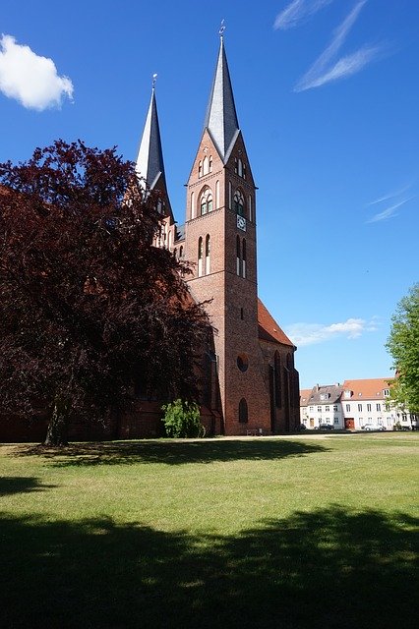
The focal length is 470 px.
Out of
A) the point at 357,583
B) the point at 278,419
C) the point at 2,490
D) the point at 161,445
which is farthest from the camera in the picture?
the point at 278,419

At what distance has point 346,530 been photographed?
17.1 ft

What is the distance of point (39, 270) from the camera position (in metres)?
12.7

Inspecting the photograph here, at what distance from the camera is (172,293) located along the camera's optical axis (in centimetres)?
1627

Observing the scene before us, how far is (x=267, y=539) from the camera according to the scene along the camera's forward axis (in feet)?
15.9

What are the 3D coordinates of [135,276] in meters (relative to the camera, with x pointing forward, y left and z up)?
(14.79, 2.32, 1.18)

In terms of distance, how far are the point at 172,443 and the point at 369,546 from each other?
53.1ft

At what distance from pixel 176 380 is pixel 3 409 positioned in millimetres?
5004

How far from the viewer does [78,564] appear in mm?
4031

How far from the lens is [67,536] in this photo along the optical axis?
4922 mm

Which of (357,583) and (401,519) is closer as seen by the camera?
(357,583)

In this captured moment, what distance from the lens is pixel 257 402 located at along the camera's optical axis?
34.5m

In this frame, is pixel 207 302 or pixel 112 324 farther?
pixel 207 302

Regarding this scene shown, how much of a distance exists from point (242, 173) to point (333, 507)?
3479 centimetres

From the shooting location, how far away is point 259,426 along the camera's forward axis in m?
34.3

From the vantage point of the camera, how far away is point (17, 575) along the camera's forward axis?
3771mm

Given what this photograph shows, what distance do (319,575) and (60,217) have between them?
1223cm

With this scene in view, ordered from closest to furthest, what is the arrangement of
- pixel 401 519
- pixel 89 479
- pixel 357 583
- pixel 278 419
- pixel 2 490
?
pixel 357 583 < pixel 401 519 < pixel 2 490 < pixel 89 479 < pixel 278 419

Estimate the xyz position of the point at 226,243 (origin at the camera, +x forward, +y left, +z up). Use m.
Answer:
(34.78, -1.26, 5.23)

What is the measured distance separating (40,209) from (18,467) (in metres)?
7.37

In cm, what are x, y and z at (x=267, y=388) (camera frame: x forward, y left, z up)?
(3588, -436, -562)

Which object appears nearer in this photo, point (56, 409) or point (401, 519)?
point (401, 519)

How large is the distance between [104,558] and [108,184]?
1261 cm
